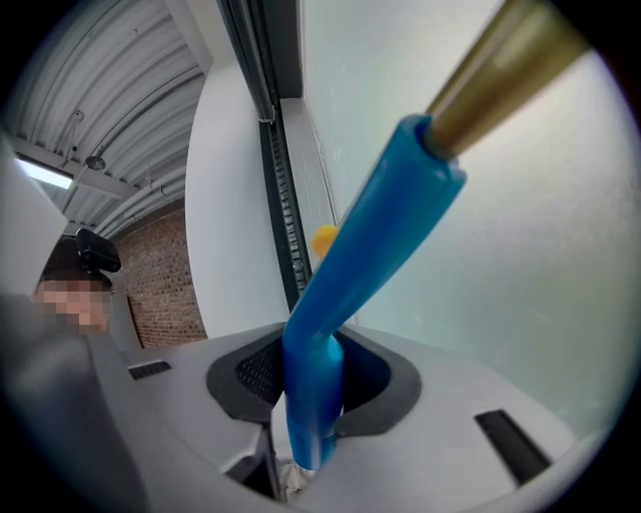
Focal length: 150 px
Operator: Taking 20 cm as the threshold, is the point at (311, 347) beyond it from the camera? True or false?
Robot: false
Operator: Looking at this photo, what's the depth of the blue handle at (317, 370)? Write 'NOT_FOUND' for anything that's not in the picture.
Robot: 7.4 cm
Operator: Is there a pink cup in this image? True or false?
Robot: false
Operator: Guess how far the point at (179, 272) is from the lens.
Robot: 132.8 cm
